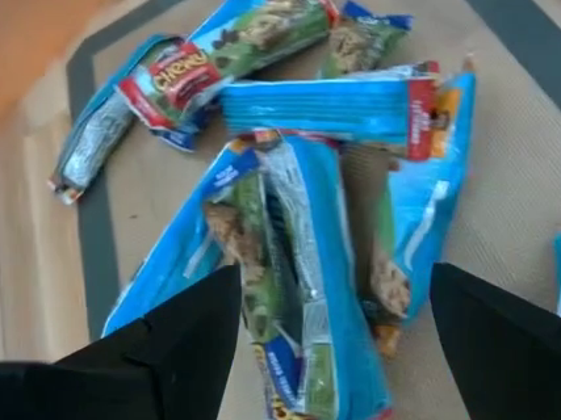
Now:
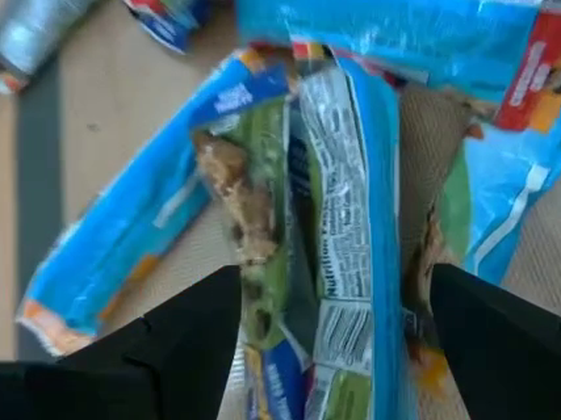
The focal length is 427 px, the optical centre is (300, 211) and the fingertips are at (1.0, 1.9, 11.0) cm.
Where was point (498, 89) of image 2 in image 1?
[401, 135]
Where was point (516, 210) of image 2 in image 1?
[428, 214]
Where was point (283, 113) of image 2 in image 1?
[258, 179]
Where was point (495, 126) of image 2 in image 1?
[408, 160]
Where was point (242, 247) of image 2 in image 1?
[241, 274]
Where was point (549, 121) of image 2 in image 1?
[443, 148]
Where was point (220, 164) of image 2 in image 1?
[221, 222]
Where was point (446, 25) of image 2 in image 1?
[353, 100]
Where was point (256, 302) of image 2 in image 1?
[255, 310]
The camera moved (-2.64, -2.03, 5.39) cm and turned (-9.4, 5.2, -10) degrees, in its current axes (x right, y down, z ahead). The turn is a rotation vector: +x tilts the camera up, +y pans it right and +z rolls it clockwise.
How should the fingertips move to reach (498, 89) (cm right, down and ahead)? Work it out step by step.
Same point in image 1: (401, 135)
Lens distortion: small
With the camera's turn undone = (401, 135) rotated by (9.4, -5.2, 10) degrees = (382, 79)
Parallax in x = 382 - 498 = -116 px
Pixels from centre = 382 - 300 = 82 px
Depth = (focal length * move right - pixels from centre * move ahead) / parallax = (427 * (-2.64) - 82 * 5.39) / (-116) = (-1127.28 - 441.98) / (-116) = -1569.26 / (-116) = 13.5 cm
Right of the camera = (x - centre x) * depth / focal length = (498 - 300) * 13.5 / 427 = 6.3 cm
Down from the camera = (y - centre y) * depth / focal length = (89 - 211) * 13.5 / 427 = -3.9 cm
From the fingertips = (right, down, depth) - fingertips = (6.3, -3.9, 13.5) - (1.0, 1.9, 11.0) = (5.3, -5.8, 2.5) cm
Would the fingertips close on that exact spot? no
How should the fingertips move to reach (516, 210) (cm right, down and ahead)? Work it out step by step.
Same point in image 1: (428, 214)
Lens distortion: small
With the camera's turn undone = (428, 214) rotated by (9.4, -5.2, 10) degrees = (391, 163)
Parallax in x = 391 - 516 = -125 px
Pixels from centre = 391 - 300 = 91 px
Depth = (focal length * move right - pixels from centre * move ahead) / parallax = (427 * (-2.64) - 91 * 5.39) / (-125) = (-1127.28 - 490.49) / (-125) = -1617.77 / (-125) = 12.9 cm
Right of the camera = (x - centre x) * depth / focal length = (516 - 300) * 12.9 / 427 = 6.5 cm
Down from the camera = (y - centre y) * depth / focal length = (210 - 211) * 12.9 / 427 = 0.0 cm
From the fingertips = (right, down, depth) - fingertips = (6.5, 0.0, 12.9) - (1.0, 1.9, 11.0) = (5.5, -1.9, 1.9) cm
Would the fingertips close on that exact spot? no
